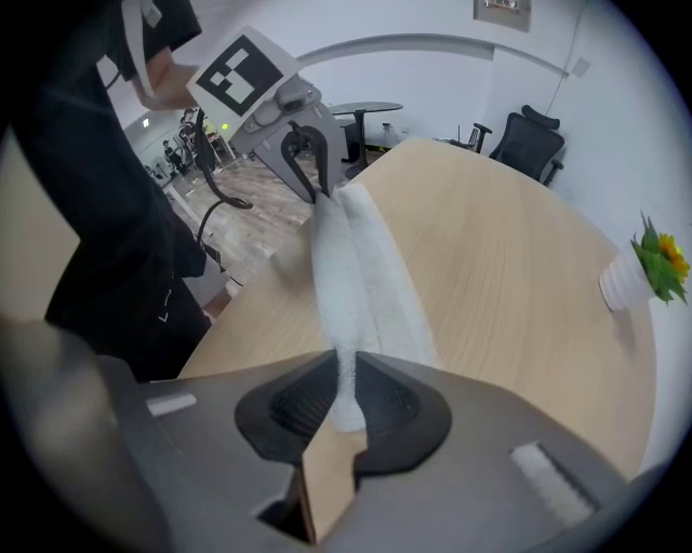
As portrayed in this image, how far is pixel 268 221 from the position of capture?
58.26 inches

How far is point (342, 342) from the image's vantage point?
12.5cm

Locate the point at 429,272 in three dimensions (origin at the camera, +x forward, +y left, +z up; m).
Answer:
(0.168, -0.088, -0.001)

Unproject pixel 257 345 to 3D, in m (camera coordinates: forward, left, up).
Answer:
(0.148, 0.095, -0.076)

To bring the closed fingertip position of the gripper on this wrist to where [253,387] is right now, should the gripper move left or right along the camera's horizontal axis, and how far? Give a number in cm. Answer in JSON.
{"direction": "left", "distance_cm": 3.2}

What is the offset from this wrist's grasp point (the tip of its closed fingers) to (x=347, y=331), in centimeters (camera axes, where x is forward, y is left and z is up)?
(2.2, -0.6, 0.5)

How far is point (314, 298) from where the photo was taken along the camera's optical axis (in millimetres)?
169

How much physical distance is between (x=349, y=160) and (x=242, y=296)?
2.17m

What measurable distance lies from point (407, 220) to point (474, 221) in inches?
4.11

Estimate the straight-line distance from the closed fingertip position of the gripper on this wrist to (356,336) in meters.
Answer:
0.03

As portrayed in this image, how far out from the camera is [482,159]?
309 mm

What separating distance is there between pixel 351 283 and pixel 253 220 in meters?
1.80

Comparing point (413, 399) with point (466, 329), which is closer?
point (413, 399)

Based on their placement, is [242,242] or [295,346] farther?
[242,242]

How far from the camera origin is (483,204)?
0.22 meters

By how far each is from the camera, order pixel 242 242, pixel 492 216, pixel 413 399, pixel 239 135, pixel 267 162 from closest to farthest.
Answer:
pixel 413 399 → pixel 239 135 → pixel 267 162 → pixel 492 216 → pixel 242 242

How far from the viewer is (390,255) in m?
0.18

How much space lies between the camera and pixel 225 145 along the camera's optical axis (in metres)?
3.08

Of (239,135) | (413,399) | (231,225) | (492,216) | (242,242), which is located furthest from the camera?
(231,225)

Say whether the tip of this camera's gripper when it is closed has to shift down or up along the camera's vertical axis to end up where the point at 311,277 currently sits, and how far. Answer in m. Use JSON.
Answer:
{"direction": "up", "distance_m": 0.047}

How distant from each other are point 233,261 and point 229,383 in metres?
1.58

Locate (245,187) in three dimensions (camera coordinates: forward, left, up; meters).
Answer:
(2.015, 1.519, 1.246)

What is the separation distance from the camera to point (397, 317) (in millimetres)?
142

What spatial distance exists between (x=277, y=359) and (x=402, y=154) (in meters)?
0.44

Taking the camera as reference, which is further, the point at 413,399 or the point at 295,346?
the point at 295,346

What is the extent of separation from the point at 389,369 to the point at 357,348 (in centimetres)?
4.9

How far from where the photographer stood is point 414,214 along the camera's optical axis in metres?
0.22
